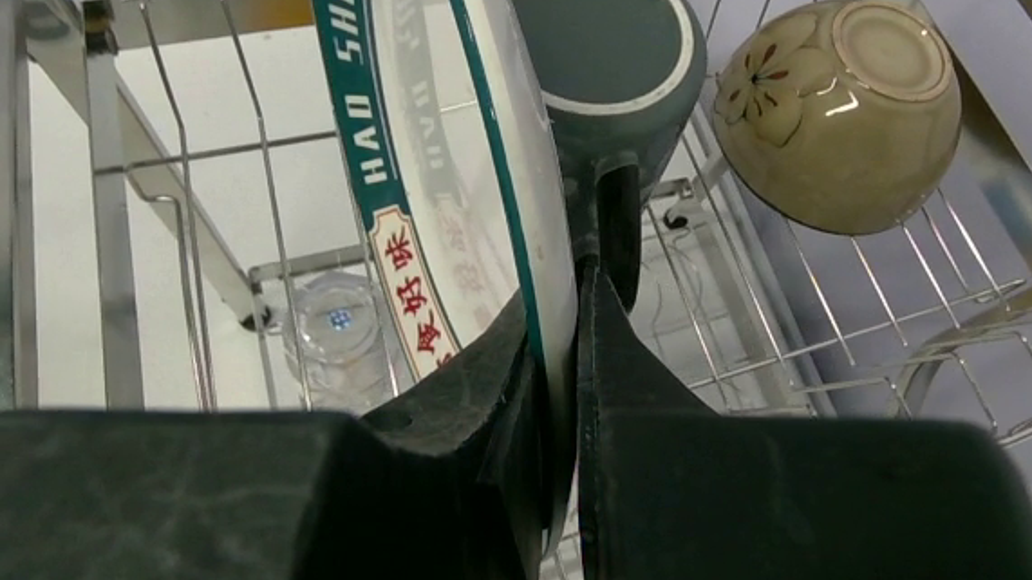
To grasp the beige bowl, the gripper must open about 10.1 cm.
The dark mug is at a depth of 22.1 cm.
